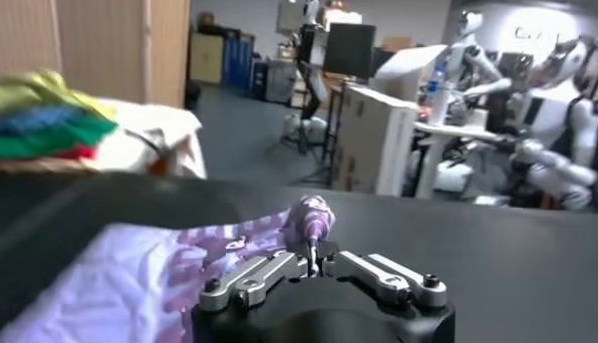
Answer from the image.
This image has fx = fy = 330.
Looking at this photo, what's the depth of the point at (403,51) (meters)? The camera is 2.931 meters from the point at (403,51).
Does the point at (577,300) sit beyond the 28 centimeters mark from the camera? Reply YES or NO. YES
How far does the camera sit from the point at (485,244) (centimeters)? It's roughly 51.5 centimeters from the lens.
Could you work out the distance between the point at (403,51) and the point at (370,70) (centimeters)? roughly 104.4 centimeters
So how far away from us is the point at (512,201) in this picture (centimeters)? Roughly 213.3 centimeters from the viewpoint.
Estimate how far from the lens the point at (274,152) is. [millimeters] Its depth is about 3417 millimeters.
